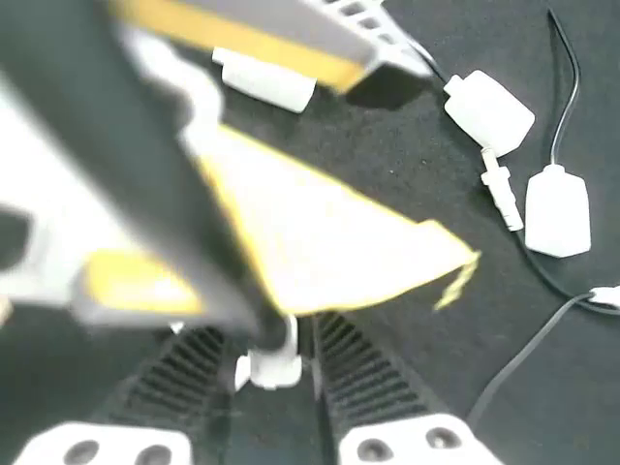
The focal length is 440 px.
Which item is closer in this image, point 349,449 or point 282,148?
point 349,449

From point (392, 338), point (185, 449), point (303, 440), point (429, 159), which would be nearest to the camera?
point (185, 449)

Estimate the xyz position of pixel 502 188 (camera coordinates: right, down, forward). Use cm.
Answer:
(12.1, -2.3, 27.0)

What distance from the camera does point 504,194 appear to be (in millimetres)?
271

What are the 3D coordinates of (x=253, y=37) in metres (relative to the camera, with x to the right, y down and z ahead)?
(-0.010, -0.036, 0.085)

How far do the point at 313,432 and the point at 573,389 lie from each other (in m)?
0.165

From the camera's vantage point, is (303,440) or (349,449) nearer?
(349,449)

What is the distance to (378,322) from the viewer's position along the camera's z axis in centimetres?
24.3

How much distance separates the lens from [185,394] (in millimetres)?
85

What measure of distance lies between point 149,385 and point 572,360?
0.273 m

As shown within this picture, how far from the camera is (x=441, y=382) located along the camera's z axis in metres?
0.246

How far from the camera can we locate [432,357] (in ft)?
0.812

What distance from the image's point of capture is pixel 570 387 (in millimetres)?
268

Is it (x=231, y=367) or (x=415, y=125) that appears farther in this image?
(x=415, y=125)

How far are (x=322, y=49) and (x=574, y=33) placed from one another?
31.5cm

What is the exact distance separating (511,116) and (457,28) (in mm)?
73

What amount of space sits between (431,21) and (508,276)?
0.169 meters

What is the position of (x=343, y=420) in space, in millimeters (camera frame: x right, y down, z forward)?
(7, 35, 80)

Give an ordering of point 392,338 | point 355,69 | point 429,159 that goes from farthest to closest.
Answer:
point 429,159, point 392,338, point 355,69

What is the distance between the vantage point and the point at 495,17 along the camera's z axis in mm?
299

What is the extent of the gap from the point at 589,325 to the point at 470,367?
9.1 cm

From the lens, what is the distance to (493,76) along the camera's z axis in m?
0.291

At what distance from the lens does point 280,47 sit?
0.088m
